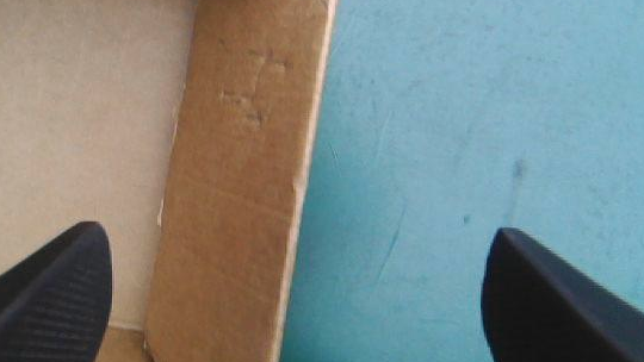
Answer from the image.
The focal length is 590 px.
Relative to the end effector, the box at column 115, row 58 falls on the left.
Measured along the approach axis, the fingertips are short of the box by 18.9 centimeters.
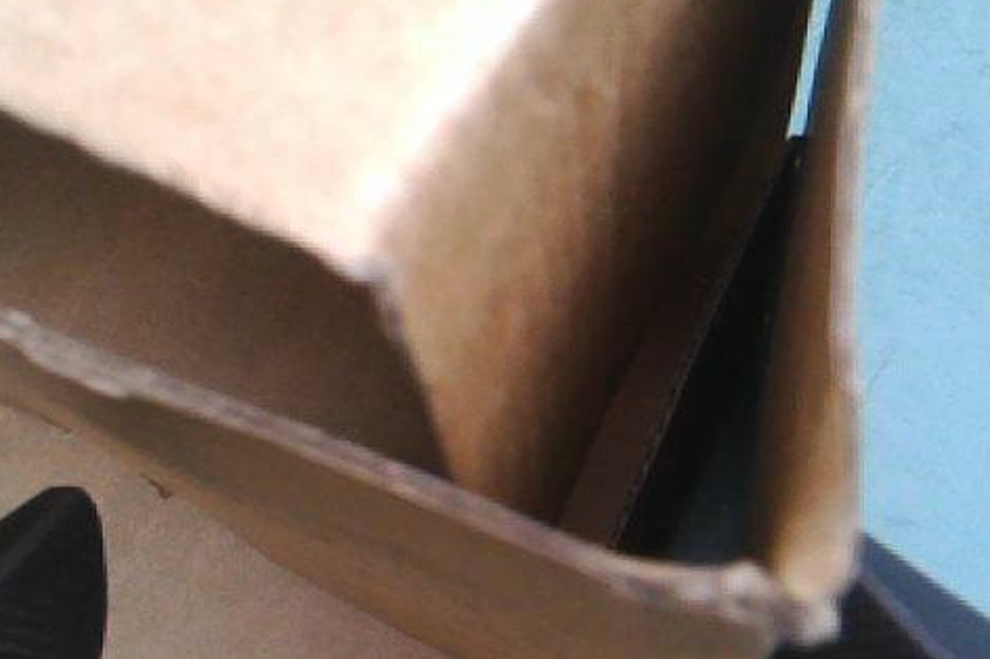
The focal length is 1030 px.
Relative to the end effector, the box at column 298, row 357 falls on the left.
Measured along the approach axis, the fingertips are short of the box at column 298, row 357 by 14.2 centimeters.
